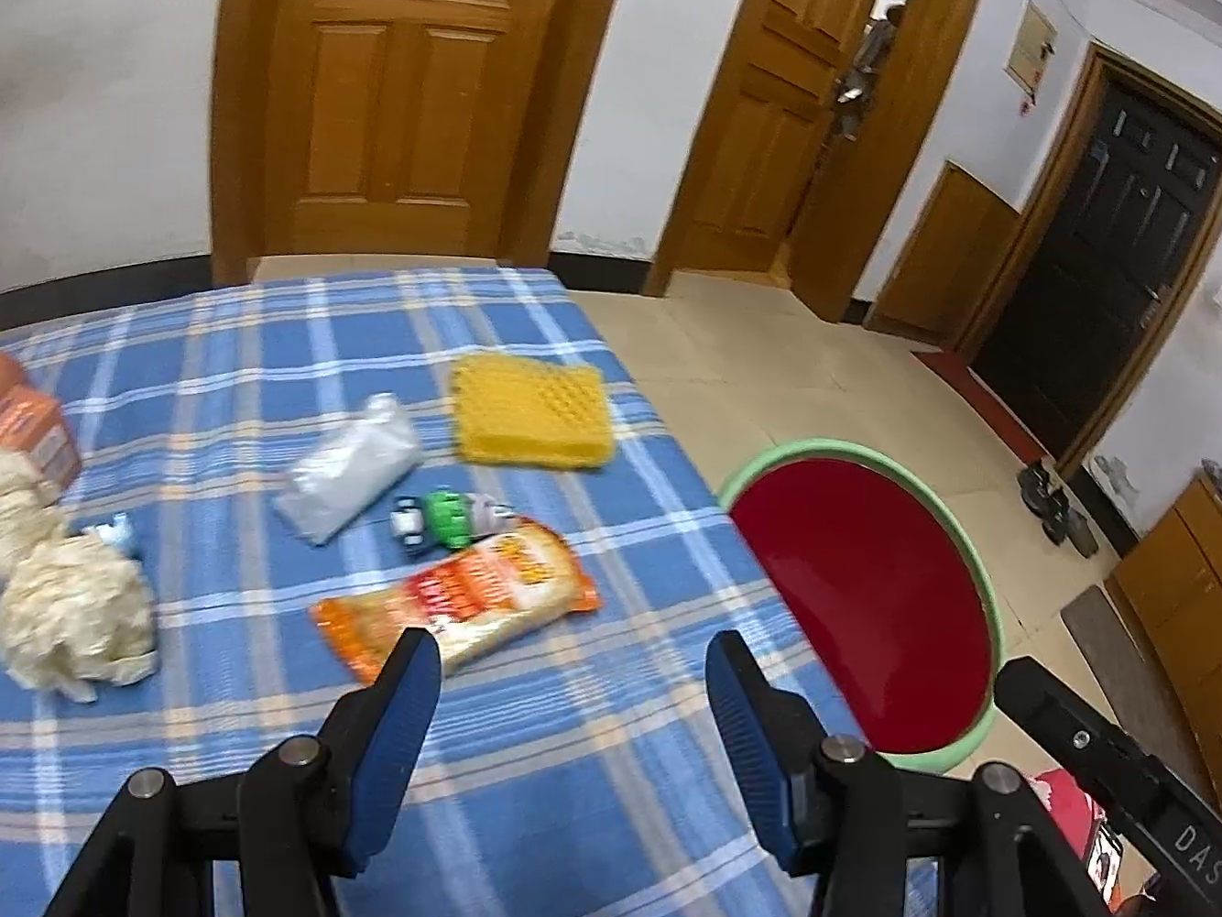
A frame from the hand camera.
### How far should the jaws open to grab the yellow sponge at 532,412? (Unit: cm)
8.5

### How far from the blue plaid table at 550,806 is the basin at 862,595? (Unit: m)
0.382

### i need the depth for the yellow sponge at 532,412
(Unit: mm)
286

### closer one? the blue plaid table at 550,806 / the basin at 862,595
blue plaid table

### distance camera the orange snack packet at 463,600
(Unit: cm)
19.7

